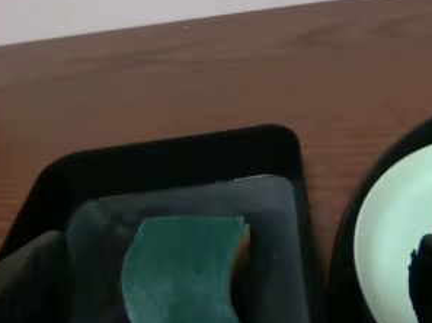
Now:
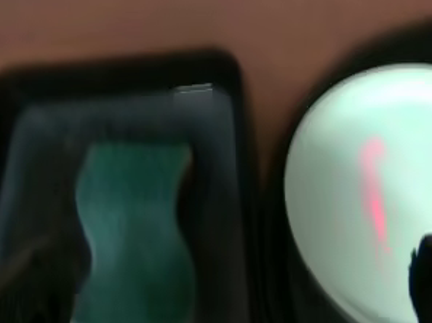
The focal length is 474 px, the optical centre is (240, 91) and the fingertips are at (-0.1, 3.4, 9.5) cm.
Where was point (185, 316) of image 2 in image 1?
out of view
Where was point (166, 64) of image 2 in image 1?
[221, 138]
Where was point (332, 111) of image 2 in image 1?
[399, 184]
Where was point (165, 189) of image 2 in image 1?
[218, 262]
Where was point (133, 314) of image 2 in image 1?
out of view
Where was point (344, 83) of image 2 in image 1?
[409, 155]
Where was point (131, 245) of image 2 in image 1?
[177, 320]
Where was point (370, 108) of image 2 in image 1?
out of view
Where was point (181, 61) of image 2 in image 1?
[236, 136]
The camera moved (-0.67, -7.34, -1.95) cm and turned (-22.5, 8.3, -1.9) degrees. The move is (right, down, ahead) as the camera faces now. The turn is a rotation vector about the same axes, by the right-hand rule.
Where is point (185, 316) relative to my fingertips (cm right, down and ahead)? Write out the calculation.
In image 1: out of view, so can't triangulate
Depth by eye ≈ 24.8 cm
Right of the camera = (x − centre x) × depth ÷ focal length = (185 − 240) × 24.8 ÷ 474 = -2.9 cm
Down from the camera = (y − centre y) × depth ÷ focal length = (316 − 91) × 24.8 ÷ 474 = 11.8 cm
From the fingertips = (right, down, depth) − fingertips = (-2.9, 11.8, 24.8) − (-0.1, 3.4, 9.5) = (-2.8, 8.4, 15.3) cm
Would closing now pinch that exact spot? no
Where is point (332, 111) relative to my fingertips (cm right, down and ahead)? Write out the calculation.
In image 1: (399, 184)
Lens distortion: small
With the camera's turn undone = (399, 184) rotated by (22.5, -8.3, 1.9) degrees = (325, -1)
Parallax in y = -1 − 111 = -112 px
Pixels from centre = -1 − 91 = -92 px
Depth = (focal length × move down − pixels from centre × move ahead) ÷ parallax = (474 × (-7.34) − (-92) × (-1.95)) ÷ (-112) = (-3479.16 − 179.4) ÷ (-112) = -3658.56 ÷ (-112) = 32.7 cm
Right of the camera = (x − centre x) × depth ÷ focal length = (332 − 240) × 32.7 ÷ 474 = 6.3 cm
Down from the camera = (y − centre y) × depth ÷ focal length = (111 − 91) × 32.7 ÷ 474 = 1.4 cm
From the fingertips = (right, down, depth) − fingertips = (6.3, 1.4, 32.7) − (-0.1, 3.4, 9.5) = (6.4, -2.0, 23.2) cm
Would closing now pinch that exact spot? no
